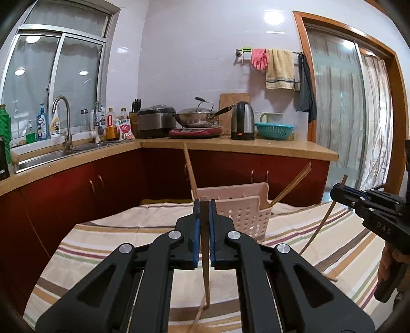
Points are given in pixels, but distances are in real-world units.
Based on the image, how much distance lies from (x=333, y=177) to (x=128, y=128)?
2.047 m

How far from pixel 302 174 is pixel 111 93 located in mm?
1620

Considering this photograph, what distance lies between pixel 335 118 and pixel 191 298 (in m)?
1.825

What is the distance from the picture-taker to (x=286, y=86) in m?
0.979

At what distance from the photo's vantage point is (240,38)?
41.67 inches

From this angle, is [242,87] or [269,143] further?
[242,87]

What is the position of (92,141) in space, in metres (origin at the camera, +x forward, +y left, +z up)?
(1.056, 0.937, 0.202)

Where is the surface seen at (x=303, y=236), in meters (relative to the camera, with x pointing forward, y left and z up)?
(0.359, -0.283, -0.204)

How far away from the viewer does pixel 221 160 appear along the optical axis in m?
0.804

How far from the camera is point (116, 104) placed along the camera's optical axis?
4.286ft

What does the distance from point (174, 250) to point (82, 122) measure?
1.499 meters

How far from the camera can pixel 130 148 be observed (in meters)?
0.872

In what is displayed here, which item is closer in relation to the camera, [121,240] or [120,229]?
[121,240]

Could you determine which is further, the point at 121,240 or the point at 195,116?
the point at 195,116

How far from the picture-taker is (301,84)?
935 millimetres

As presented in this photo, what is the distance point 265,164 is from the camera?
0.731m

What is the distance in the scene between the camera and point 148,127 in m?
1.061
